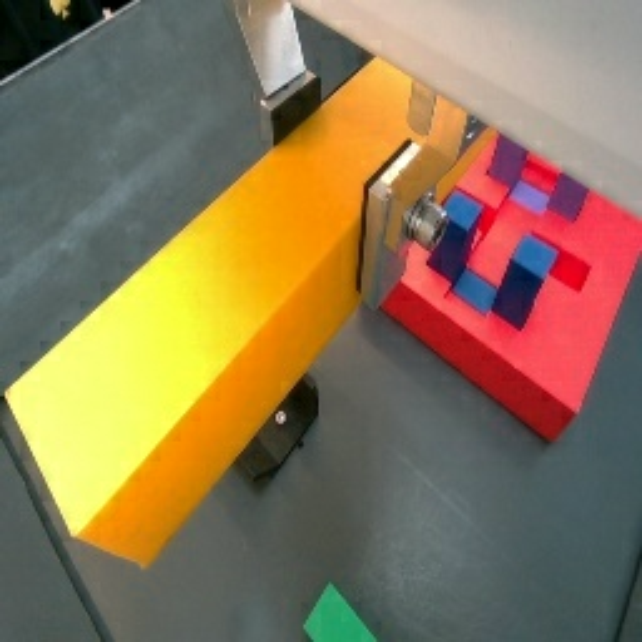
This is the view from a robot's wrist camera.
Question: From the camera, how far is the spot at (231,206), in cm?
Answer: 13.7 cm, roughly.

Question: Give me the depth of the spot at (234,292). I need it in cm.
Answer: The camera is 12.0 cm from the spot at (234,292).

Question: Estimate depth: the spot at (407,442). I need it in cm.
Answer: Somewhere near 38.1 cm.

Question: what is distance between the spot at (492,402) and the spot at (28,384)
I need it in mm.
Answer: Approximately 389 mm.

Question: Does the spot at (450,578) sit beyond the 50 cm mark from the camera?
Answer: no

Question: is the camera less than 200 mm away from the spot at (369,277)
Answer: yes

